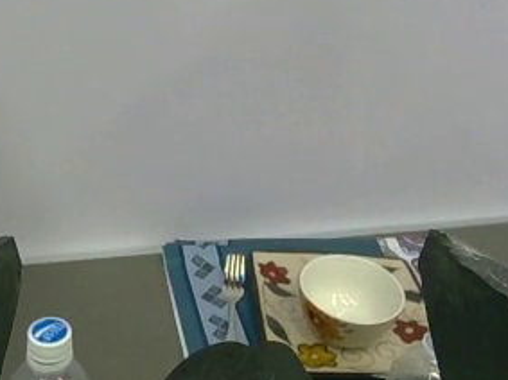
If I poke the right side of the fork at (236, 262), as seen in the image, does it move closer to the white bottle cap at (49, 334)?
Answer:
yes
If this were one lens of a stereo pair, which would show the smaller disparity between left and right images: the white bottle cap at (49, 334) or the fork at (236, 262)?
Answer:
the fork
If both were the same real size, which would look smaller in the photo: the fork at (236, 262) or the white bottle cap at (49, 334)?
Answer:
the fork
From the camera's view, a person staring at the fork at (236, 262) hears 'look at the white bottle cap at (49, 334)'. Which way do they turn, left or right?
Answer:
left
